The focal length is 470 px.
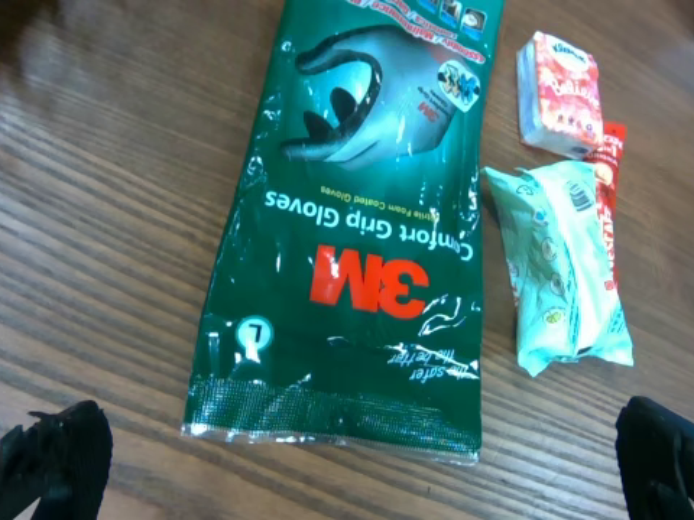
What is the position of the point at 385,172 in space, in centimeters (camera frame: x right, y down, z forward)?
(2.0, -4.6, 24.6)

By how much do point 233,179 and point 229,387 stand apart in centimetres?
10.0

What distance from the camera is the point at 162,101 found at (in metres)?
0.23

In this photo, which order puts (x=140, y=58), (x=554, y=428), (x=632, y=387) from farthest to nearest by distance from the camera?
(x=632, y=387) > (x=554, y=428) > (x=140, y=58)

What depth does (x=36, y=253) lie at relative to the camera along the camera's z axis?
201 millimetres

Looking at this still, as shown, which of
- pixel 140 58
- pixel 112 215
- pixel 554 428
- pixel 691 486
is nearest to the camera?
pixel 691 486

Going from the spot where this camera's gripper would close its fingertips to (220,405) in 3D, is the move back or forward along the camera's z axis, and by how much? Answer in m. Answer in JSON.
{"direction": "forward", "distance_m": 0.105}

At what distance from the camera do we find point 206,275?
221 millimetres

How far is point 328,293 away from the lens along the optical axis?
0.728 feet

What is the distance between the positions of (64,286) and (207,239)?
6.1cm

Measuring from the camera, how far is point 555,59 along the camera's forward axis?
11.83 inches

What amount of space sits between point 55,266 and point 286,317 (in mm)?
98

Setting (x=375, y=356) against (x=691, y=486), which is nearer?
(x=691, y=486)

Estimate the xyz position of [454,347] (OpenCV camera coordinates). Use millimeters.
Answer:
(54, 44, 233)

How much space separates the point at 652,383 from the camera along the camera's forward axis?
295 mm

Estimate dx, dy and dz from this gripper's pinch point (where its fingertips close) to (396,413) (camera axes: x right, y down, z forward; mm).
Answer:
(19, 38, 124)

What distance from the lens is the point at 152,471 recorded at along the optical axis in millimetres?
195

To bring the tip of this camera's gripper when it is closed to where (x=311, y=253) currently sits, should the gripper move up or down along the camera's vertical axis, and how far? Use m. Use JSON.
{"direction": "up", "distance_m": 0.037}

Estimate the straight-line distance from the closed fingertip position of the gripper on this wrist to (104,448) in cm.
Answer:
5.0

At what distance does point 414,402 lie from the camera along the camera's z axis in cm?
22.2

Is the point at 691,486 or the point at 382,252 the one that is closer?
the point at 691,486

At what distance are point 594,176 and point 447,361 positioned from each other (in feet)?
0.50

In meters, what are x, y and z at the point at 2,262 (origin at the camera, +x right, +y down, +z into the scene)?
(-0.139, 0.001, 0.197)

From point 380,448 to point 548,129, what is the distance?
215 mm

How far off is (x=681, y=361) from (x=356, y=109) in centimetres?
27.8

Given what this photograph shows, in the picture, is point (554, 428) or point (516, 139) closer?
point (554, 428)

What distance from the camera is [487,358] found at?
0.26 metres
